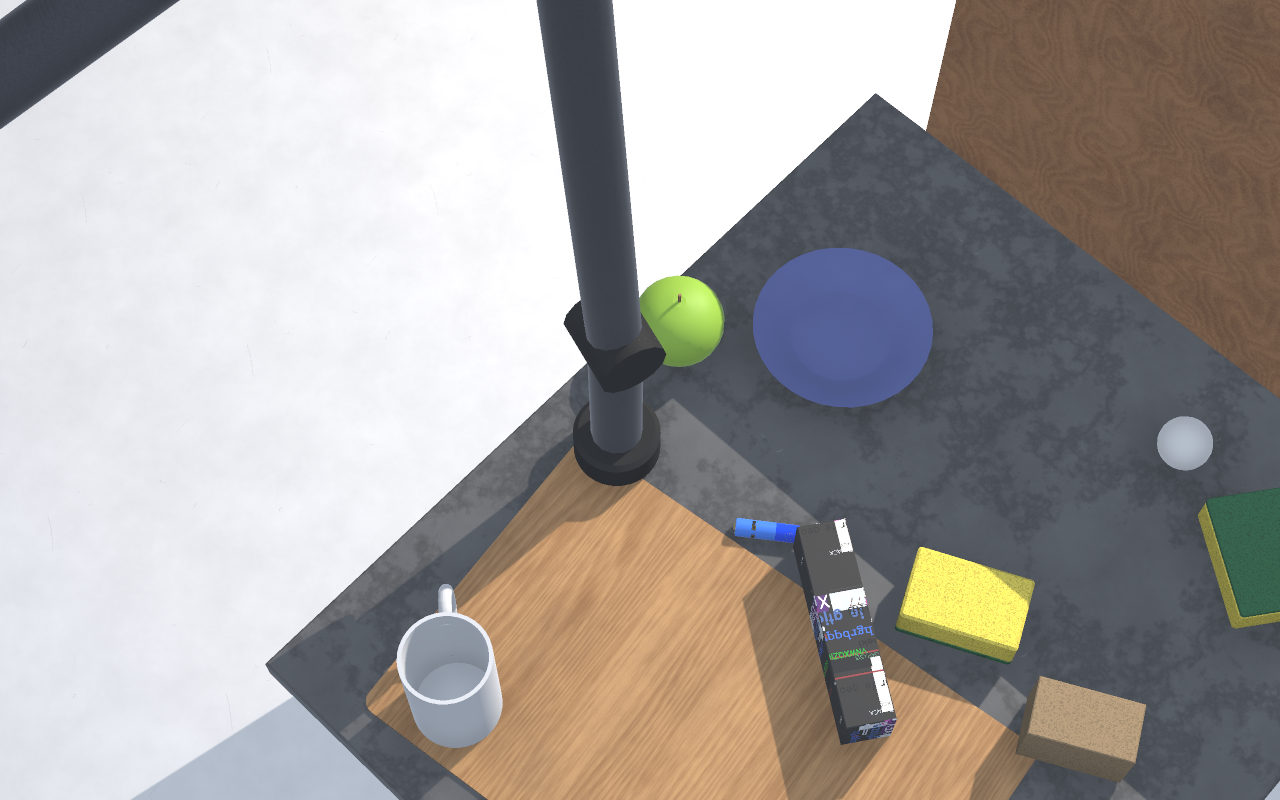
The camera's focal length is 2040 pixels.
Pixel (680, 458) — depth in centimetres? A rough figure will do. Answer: 163
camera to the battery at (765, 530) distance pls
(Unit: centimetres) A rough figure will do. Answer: 159
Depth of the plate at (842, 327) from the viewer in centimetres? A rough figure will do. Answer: 168
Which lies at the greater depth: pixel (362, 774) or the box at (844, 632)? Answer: pixel (362, 774)
